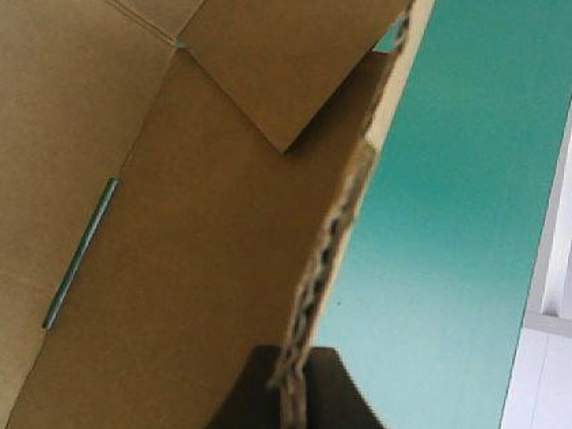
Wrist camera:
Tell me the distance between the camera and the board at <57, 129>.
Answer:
22.0 cm
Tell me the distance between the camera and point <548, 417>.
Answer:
148.4 cm
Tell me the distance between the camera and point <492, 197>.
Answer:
42.4 cm
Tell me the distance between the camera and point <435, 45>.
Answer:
37.1 cm
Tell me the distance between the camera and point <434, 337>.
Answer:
39.7 cm
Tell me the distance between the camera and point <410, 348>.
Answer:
38.3 cm
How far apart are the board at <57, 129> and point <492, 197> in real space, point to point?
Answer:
28.9 cm
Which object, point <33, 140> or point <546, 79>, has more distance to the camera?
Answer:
point <546, 79>
